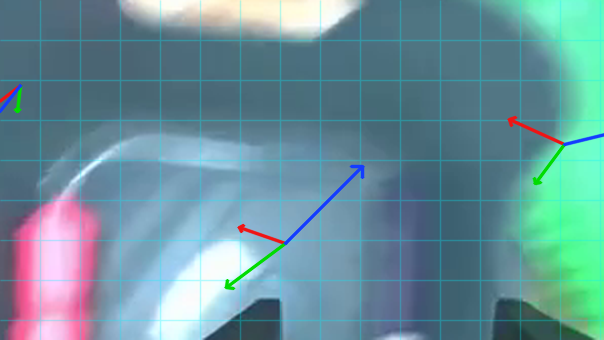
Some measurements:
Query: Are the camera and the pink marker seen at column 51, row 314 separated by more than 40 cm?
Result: no
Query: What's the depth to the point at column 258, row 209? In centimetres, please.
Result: 20.1 cm
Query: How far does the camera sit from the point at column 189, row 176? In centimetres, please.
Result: 20.3 cm
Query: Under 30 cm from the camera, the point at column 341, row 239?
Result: yes
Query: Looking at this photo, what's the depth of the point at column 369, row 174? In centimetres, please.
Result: 20.5 cm
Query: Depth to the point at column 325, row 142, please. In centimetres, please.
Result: 20.5 cm
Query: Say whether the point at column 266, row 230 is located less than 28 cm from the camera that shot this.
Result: yes
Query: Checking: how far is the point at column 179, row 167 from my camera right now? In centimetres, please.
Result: 20.4 cm
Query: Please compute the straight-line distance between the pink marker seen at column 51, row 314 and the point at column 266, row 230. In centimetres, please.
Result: 6.4 cm
